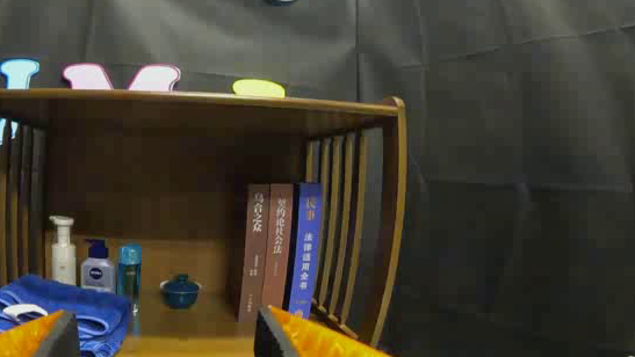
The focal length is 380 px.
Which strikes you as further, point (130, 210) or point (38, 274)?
point (130, 210)

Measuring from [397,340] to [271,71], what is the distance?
104.8 cm

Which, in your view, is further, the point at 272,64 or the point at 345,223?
the point at 272,64

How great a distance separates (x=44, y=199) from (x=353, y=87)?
3.485 feet

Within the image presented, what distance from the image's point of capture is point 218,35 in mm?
1138

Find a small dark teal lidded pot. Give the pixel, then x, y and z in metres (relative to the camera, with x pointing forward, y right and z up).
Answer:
(180,292), at (0.585, -0.216, -0.225)

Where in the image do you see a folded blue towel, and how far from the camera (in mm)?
(94, 313), 397 mm

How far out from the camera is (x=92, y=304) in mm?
429

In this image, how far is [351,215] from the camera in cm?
59.0

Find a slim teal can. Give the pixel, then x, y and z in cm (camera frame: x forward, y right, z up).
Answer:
[129, 271], at (54.2, -29.1, -18.0)

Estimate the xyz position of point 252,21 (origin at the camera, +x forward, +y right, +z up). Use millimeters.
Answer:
(1190, -186, 613)

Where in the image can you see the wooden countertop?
(183, 355)

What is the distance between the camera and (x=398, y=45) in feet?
4.017

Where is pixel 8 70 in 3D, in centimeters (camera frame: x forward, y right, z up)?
(83.6, -91.7, 39.6)

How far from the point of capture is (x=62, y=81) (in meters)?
0.922

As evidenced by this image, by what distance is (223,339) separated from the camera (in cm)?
50.7

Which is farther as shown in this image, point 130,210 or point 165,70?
point 165,70

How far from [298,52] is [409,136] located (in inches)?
19.21

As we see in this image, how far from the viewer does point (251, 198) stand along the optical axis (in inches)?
23.39

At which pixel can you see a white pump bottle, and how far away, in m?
[63,250], 0.509 m

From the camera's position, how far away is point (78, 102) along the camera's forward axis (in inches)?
14.30

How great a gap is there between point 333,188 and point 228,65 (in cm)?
71.5
